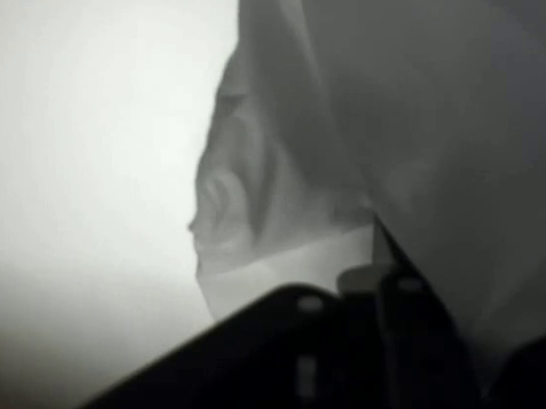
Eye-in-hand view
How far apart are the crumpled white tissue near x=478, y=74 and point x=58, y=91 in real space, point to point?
4.4 in

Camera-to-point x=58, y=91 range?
7.3 in

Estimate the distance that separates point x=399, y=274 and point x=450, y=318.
0.6 in

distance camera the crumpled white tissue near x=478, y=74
4.8 in

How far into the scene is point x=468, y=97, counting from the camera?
4.8 in

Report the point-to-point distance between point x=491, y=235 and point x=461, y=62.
1.2 in

